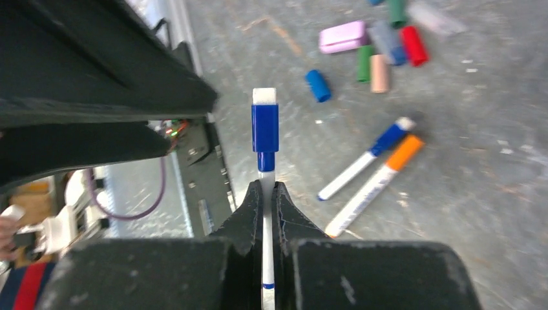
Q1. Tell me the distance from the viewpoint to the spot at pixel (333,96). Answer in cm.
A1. 27.4 centimeters

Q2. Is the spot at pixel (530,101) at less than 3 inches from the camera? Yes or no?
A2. no

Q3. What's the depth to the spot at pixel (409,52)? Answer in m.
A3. 0.219 meters

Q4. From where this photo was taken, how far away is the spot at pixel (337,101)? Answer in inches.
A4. 10.7 inches

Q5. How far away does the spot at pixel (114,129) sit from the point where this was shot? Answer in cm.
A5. 18.0 centimeters

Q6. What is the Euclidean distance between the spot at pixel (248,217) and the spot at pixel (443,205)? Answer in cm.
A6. 18.0 centimeters

